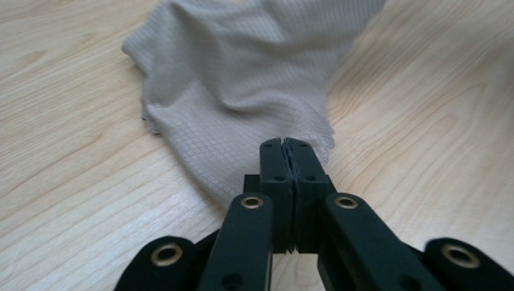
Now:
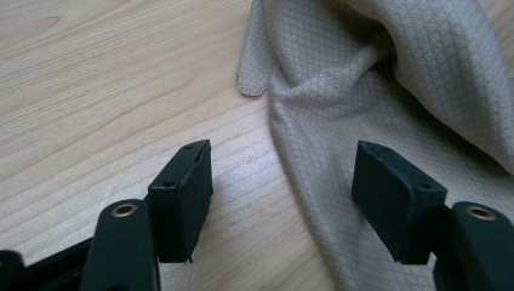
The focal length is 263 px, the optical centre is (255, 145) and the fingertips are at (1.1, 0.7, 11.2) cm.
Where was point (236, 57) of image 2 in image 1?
[142, 109]
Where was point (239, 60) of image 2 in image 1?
[145, 111]
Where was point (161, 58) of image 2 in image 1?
[70, 117]
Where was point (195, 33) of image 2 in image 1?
[104, 88]
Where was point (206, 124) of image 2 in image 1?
[113, 177]
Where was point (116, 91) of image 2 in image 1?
[23, 155]
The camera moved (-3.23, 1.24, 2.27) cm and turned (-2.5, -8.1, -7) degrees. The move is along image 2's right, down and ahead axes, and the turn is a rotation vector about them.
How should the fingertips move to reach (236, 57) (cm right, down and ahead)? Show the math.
Match in image 1: (142, 109)
Lens distortion: small
With the camera's turn undone = (142, 109) rotated by (2.5, 8.1, 7) degrees = (189, 88)
Shift in x = 189 − 236 = -47 px
Pixels from centre = 189 − 255 = -66 px
Depth = (focal length × move right − pixels from centre × move ahead) ÷ shift = (263 × (-3.23) − (-66) × 2.27) ÷ (-47) = (-849.49 − (-149.82)) ÷ (-47) = -699.67 ÷ (-47) = 14.9 cm
Right of the camera = (x − centre x) × depth ÷ focal length = (236 − 255) × 14.9 ÷ 263 = -1.1 cm
Down from the camera = (y − centre y) × depth ÷ focal length = (57 − 145) × 14.9 ÷ 263 = -5.0 cm
Offset = (right, down, depth) − fingertips = (-1.1, -5.0, 14.9) − (1.1, 0.7, 11.2) = (-2.2, -5.7, 3.7) cm
Between the fingers? no
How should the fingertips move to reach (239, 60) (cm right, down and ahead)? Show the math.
Match in image 1: (145, 111)
Lens distortion: small
With the camera's turn undone = (145, 111) rotated by (2.5, 8.1, 7) degrees = (191, 91)
Shift in x = 191 − 239 = -48 px
Pixels from centre = 191 − 255 = -64 px
Depth = (focal length × move right − pixels from centre × move ahead) ÷ shift = (263 × (-3.23) − (-64) × 2.27) ÷ (-48) = (-849.49 − (-145.28)) ÷ (-48) = -704.21 ÷ (-48) = 14.7 cm
Right of the camera = (x − centre x) × depth ÷ focal length = (239 − 255) × 14.7 ÷ 263 = -0.9 cm
Down from the camera = (y − centre y) × depth ÷ focal length = (60 − 145) × 14.7 ÷ 263 = -4.8 cm
Offset = (right, down, depth) − fingertips = (-0.9, -4.8, 14.7) − (1.1, 0.7, 11.2) = (-2.0, -5.5, 3.5) cm
Between the fingers? no
